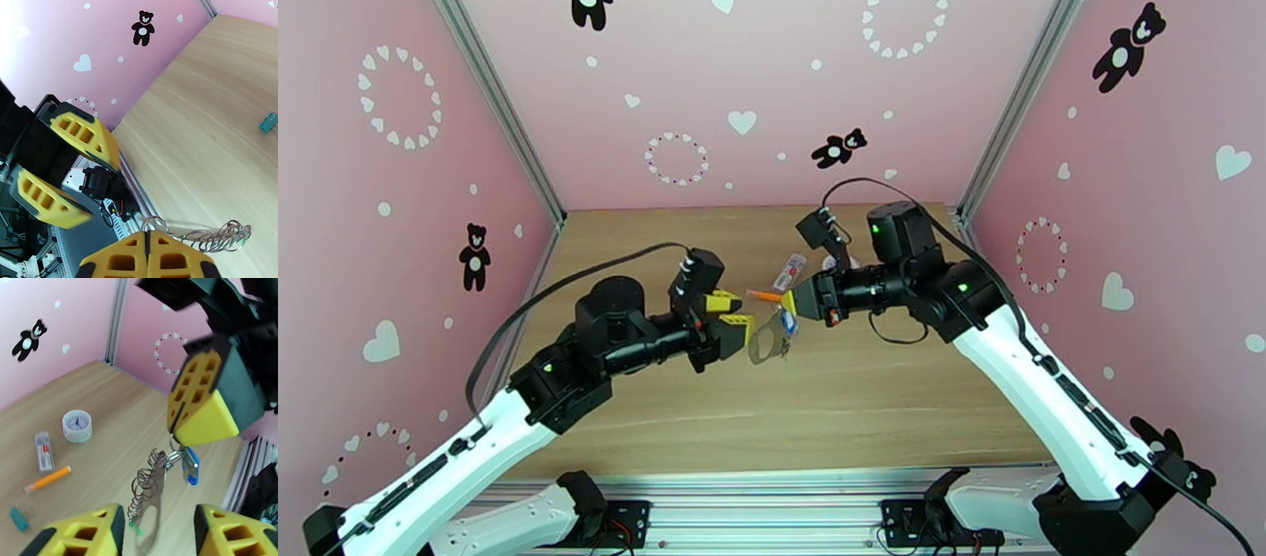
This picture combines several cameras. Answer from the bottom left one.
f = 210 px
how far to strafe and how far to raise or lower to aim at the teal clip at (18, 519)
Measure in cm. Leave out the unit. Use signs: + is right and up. [-30.0, -25.7]
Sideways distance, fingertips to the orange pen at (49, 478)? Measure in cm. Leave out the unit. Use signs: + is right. -25.4
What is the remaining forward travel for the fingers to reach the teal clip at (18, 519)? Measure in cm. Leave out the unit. 10.8
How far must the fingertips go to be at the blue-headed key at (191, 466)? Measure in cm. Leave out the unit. 5.3
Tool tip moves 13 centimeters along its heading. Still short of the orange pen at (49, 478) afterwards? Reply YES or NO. YES
